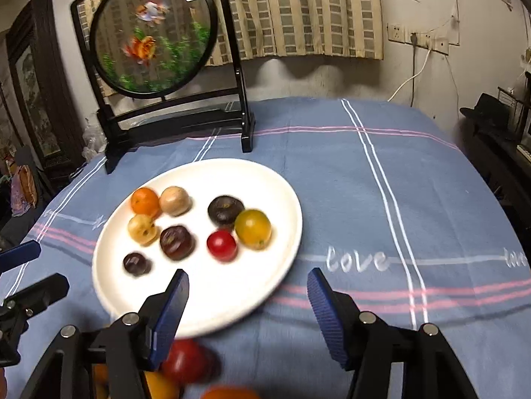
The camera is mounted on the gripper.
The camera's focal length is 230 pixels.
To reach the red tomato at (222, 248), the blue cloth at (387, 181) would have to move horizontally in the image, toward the left.
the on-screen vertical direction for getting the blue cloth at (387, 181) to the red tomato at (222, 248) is down
